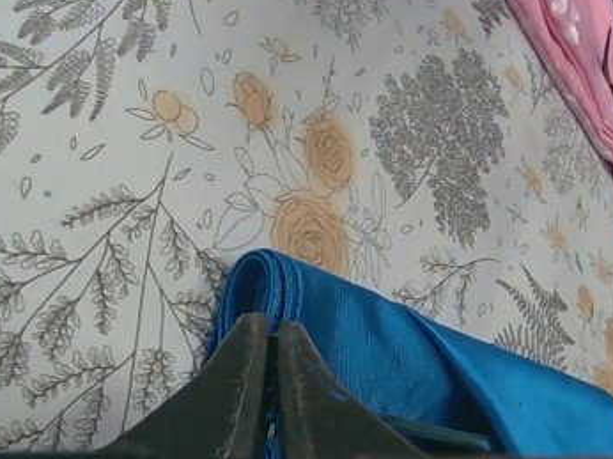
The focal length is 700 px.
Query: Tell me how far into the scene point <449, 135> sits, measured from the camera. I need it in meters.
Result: 0.339m
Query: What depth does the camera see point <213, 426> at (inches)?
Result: 3.4in
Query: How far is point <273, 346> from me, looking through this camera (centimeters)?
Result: 12.7cm
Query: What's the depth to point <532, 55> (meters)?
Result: 0.431m
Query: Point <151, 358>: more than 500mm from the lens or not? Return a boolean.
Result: False
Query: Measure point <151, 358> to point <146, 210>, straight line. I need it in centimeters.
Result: 4.4cm
